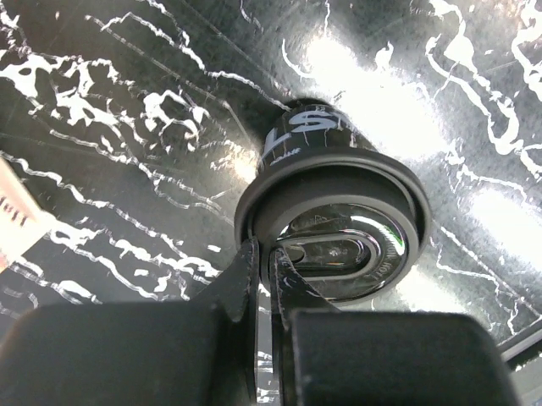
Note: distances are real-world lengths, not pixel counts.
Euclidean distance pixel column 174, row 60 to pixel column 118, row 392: 0.215 meters.
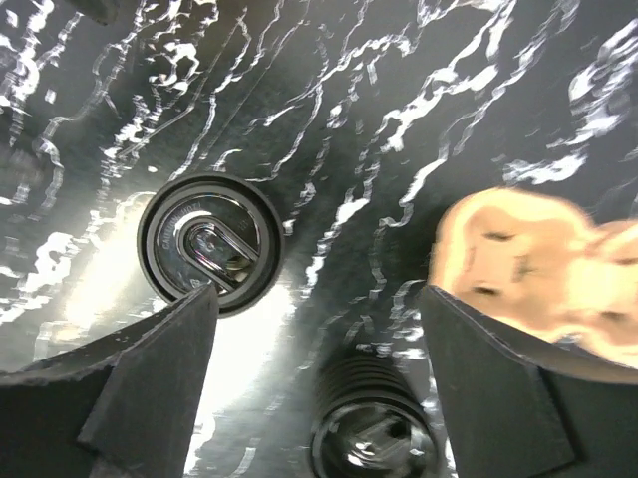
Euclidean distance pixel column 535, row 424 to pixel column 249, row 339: 0.289 meters.
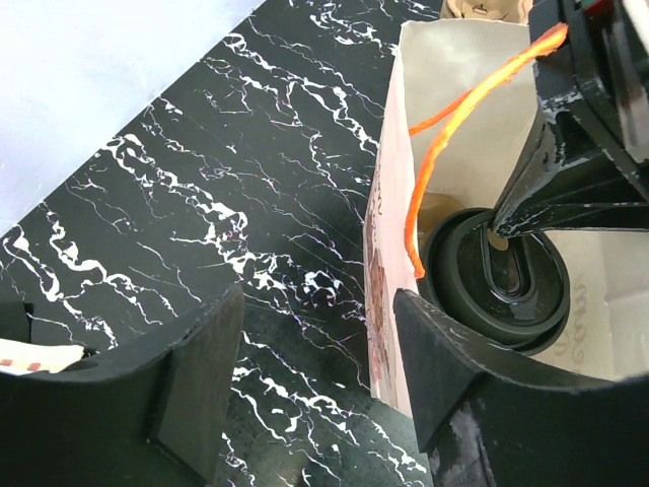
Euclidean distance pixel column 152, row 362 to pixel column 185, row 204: 0.428 meters.
